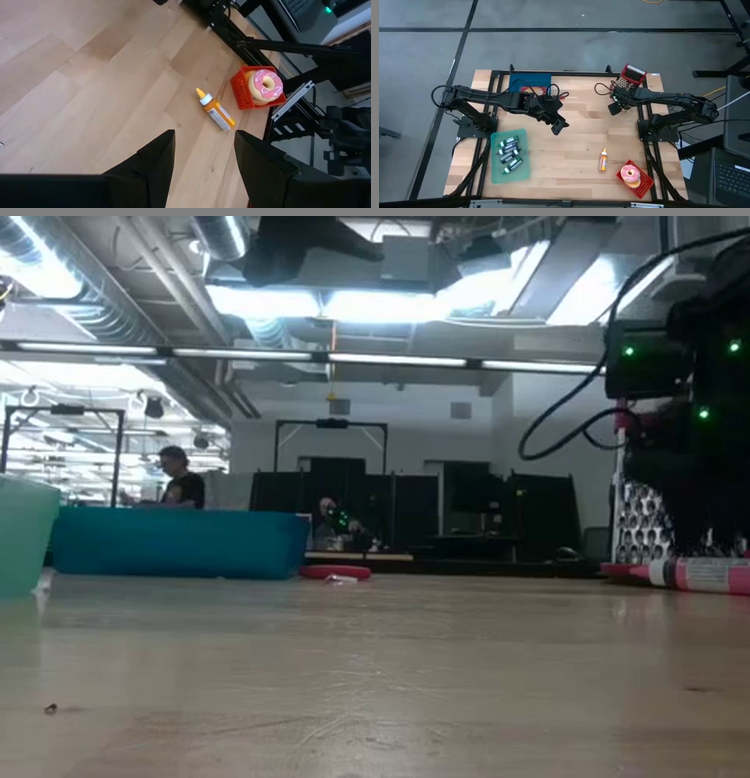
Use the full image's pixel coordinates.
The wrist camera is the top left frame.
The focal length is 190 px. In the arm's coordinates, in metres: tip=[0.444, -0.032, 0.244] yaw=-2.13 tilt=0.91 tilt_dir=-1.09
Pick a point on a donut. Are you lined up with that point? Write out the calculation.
Donut: at (265, 85)
Spot straight below the gripper: (110, 168)
Offset right in the picture ≈ 0.311 m
Offset up in the picture ≈ 0.202 m
Picture right, in the arm's axes = (cos(yaw), sin(yaw)) = (cos(-2.13), sin(-2.13)) = (-0.531, -0.848)
Picture up, in the arm's axes = (-sin(yaw), cos(yaw)) = (0.848, -0.531)
Move = offset right × picture right + offset up × picture up = 0.311 × (-0.531, -0.848) + 0.202 × (0.848, -0.531) = (0.006, -0.371) m
Goal = tip + move = (0.444, -0.032) + (0.006, -0.371) = (0.450, -0.403) m
Distance to move = √(0.006² + (-0.371)²) = 0.371 m
Lined up (within 0.02 m)? 0.371 ≥ 0.02, so no
